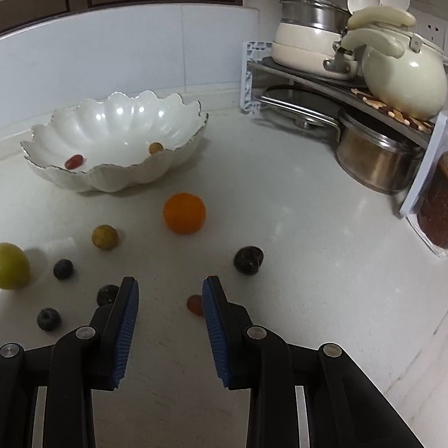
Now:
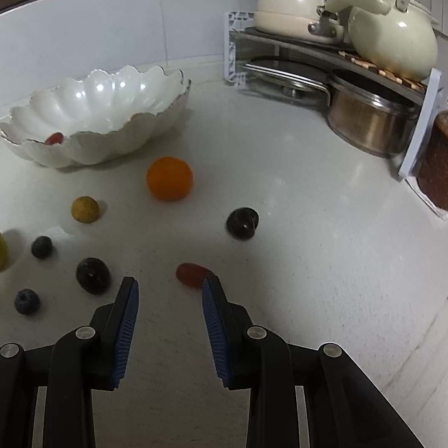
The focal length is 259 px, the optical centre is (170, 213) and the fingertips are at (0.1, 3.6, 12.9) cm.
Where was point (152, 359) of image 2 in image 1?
[161, 377]
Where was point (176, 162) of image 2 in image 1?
[191, 199]
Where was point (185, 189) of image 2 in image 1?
[198, 223]
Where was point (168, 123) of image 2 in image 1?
[186, 156]
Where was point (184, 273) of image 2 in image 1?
[194, 304]
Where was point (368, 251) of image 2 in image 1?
[363, 287]
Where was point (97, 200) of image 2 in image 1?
[116, 229]
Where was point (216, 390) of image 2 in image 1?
[218, 407]
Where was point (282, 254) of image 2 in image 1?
[282, 288]
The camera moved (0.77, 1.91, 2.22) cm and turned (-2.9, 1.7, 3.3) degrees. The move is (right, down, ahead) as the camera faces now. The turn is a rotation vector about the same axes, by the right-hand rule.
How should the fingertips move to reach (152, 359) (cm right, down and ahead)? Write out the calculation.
Same point in image 1: (161, 377)
Lens distortion: too large to triangulate
Depth ≈ 15.2 cm
Right of the camera ≈ -1.2 cm
Down from the camera ≈ 9.7 cm
Offset = (right, down, depth) − fingertips = (-1.2, 9.7, 15.2) − (0.1, 3.6, 12.9) = (-1.3, 6.1, 2.3) cm
Would the fingertips close on that exact spot? no
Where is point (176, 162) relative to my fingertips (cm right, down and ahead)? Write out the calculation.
Same point in image 1: (191, 199)
Lens distortion: small
Without the rotation = (191, 199) rotated by (2.9, -1.7, -3.3) degrees = (182, 185)
Disparity in y = 185 − 162 = 23 px
Pixels from centre = 185 − 213 = -28 px
Depth = (focal length × move down − pixels from centre × move ahead) / disparity = (259 × 1.91 − (-28) × 2.22) / 23 = (494.69 − (-62.16)) / 23 = 556.85 / 23 = 24.2 cm
Right of the camera = (x − centre x) × depth / focal length = (176 − 170) × 24.2 / 259 = 0.6 cm
Down from the camera = (y − centre y) × depth / focal length = (162 − 213) × 24.2 / 259 = -4.8 cm
Offset = (right, down, depth) − fingertips = (0.6, -4.8, 24.2) − (0.1, 3.6, 12.9) = (0.5, -8.4, 11.3) cm
Would the fingertips close on that exact spot? no
